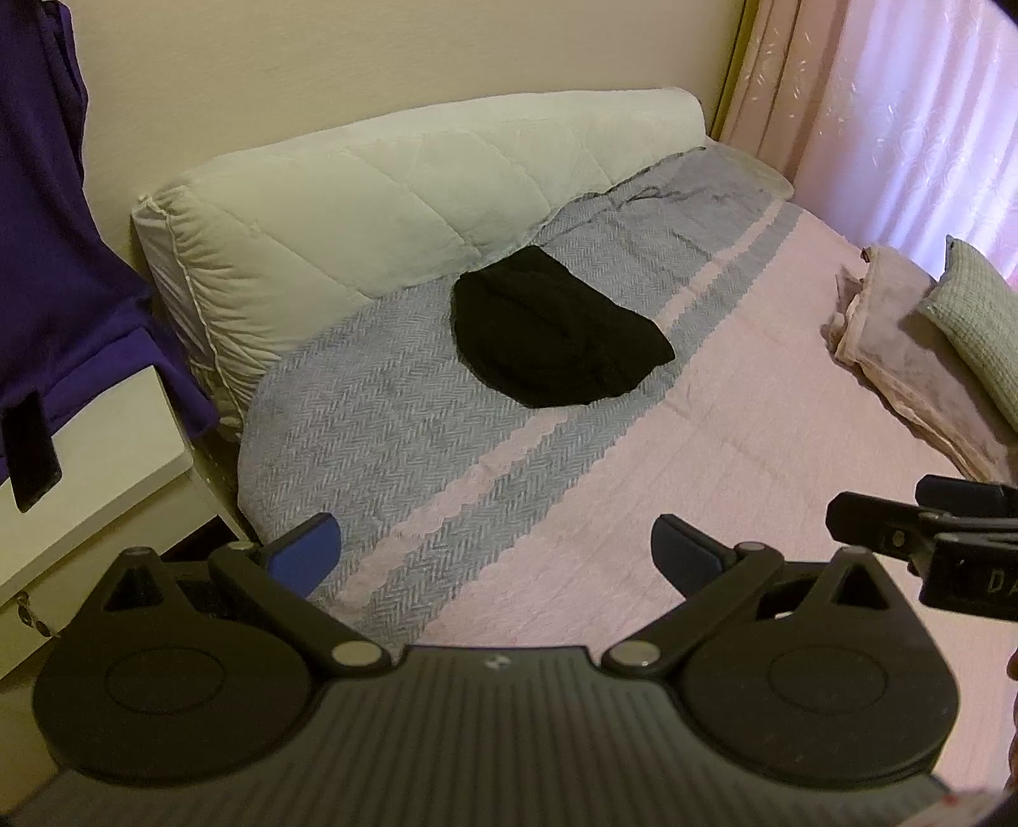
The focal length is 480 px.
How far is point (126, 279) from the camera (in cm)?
45.2
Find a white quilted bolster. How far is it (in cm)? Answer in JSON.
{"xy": [395, 198], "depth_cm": 57.7}
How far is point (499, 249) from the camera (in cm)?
73.5
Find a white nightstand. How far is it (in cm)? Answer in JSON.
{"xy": [96, 458], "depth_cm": 32.0}
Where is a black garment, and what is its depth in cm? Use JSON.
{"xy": [554, 334], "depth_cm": 60.5}
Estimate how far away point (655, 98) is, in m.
1.05
